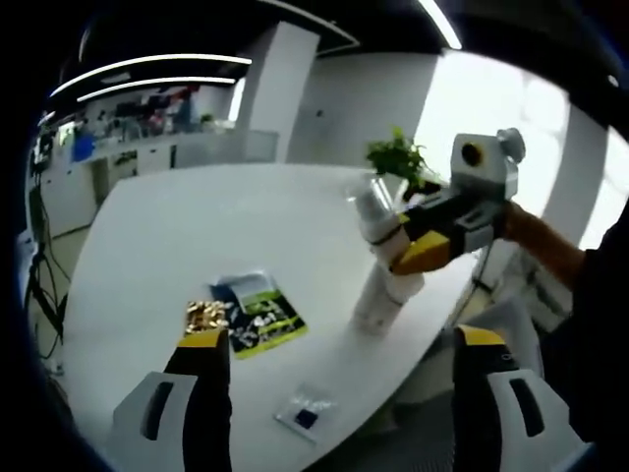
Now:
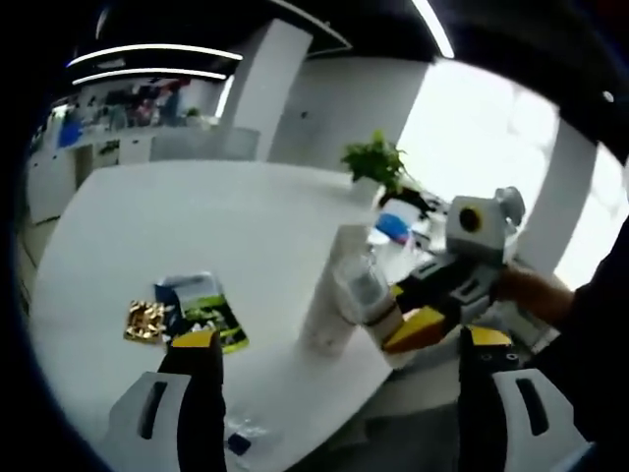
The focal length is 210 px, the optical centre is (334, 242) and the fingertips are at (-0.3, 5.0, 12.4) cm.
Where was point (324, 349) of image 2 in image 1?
[375, 329]
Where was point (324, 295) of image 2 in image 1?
[375, 281]
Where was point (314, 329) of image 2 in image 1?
[366, 312]
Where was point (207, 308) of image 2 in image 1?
[265, 302]
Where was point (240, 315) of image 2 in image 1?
[296, 305]
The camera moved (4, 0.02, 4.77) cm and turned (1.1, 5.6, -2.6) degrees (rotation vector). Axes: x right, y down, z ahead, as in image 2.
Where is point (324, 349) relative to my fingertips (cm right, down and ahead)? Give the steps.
Match in image 1: (375, 329)
Lens distortion: too large to triangulate
Depth ≈ 26.2 cm
Right of the camera ≈ -1.4 cm
Down from the camera ≈ 14.8 cm
Offset = (right, down, depth) - fingertips = (-1.4, 14.8, 26.2) - (-0.3, 5.0, 12.4) = (-1.1, 9.8, 13.8) cm
Between the fingers? no
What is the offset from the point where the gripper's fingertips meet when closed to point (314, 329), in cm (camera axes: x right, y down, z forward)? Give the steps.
Match in image 1: (366, 312)
Lens distortion: too large to triangulate
Depth ≈ 25.1 cm
Right of the camera ≈ -2.5 cm
Down from the camera ≈ 11.2 cm
Offset = (right, down, depth) - fingertips = (-2.5, 11.2, 25.1) - (-0.3, 5.0, 12.4) = (-2.2, 6.2, 12.7) cm
Between the fingers? no
